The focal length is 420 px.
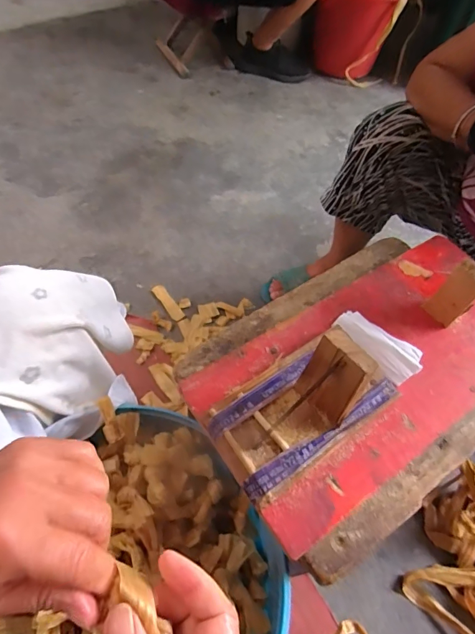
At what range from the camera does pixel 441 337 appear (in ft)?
1.456

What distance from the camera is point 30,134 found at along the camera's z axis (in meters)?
1.270

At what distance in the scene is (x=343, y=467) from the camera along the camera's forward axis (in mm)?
360

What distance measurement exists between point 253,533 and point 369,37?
1.648 metres

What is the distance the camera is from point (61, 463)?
24.7cm

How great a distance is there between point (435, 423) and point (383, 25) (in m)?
1.562

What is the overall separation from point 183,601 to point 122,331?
0.364 meters

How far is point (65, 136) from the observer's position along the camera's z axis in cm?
125.9

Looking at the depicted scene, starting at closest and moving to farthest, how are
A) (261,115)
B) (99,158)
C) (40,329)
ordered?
(40,329) → (99,158) → (261,115)

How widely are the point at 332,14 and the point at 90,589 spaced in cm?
172.6

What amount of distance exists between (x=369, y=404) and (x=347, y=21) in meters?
1.551

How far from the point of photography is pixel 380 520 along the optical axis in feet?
1.155

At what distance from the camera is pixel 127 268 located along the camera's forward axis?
3.294 feet

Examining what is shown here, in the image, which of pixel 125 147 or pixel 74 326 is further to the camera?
pixel 125 147

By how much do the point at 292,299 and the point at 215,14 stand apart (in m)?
1.466

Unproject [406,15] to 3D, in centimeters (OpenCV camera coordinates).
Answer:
(62.2, -111.2, 153.4)

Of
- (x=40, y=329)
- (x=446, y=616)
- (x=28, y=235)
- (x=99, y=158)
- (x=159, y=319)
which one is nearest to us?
(x=40, y=329)

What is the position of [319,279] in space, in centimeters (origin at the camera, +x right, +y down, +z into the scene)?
(9.4, -4.3, 49.0)

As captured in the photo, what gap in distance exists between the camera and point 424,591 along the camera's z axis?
0.691 m

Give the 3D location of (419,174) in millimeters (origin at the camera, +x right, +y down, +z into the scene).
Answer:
(309, -243, 716)

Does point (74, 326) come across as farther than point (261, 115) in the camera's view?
No

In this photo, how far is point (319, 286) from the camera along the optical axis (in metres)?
0.485

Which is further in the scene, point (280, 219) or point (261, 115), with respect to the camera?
point (261, 115)
